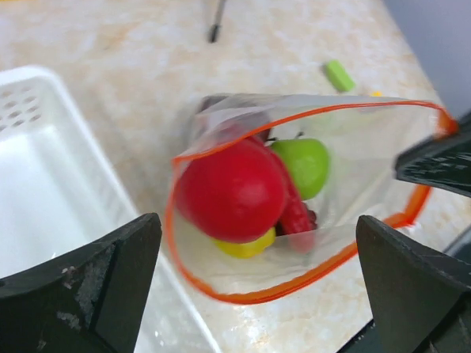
Along the viewing direction, how far away is the green fruit at (302, 152)? Answer in centimetres. Return JSON. Answer: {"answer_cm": 38.1}
how far till the fingertips are even with the bag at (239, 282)
Answer in centimetres. Return JSON. Answer: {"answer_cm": 7.3}
What advance is still needed to bring the fingertips level with the white basket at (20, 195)? Answer in centimetres. Return JSON. Answer: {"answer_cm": 10.7}
sideways move needed to align with the bag? Answer in centimetres. Return JSON. Positive means left. Answer: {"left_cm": 1.8}
what sideways move puts the gripper in line with the green fruit at (302, 152)? Answer in centimetres. Return JSON. Use signs: + is left. Answer: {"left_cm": -5.2}
